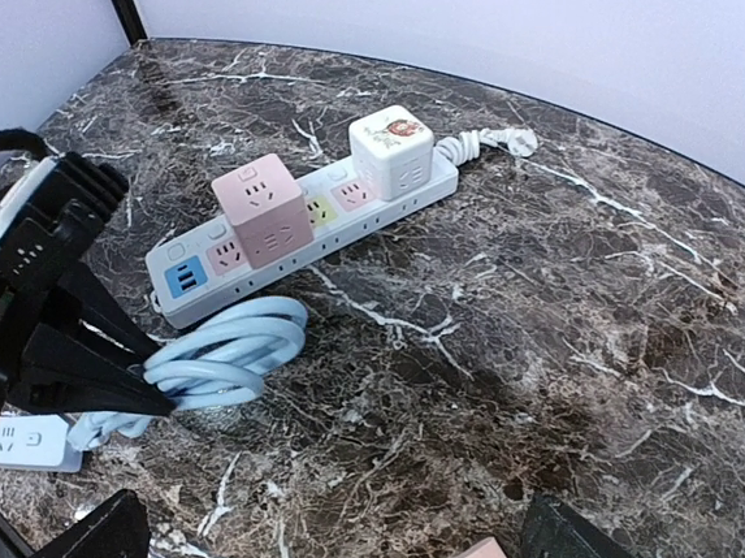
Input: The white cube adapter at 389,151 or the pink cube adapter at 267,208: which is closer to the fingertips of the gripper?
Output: The pink cube adapter
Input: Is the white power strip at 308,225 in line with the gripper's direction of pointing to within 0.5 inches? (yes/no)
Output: No
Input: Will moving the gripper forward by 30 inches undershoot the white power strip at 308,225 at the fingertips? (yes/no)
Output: No
